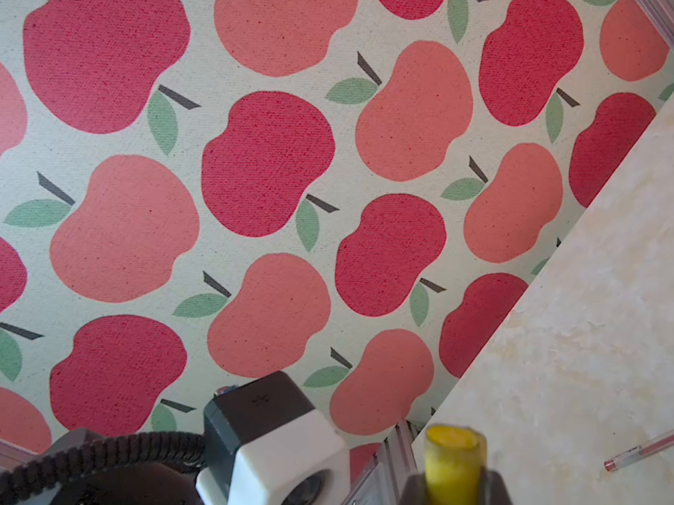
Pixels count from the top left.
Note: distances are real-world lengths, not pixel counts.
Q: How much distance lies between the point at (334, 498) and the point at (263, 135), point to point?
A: About 509 millimetres.
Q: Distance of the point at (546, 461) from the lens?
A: The depth is 433 millimetres.
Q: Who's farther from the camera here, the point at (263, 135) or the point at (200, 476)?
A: The farther one is the point at (263, 135).
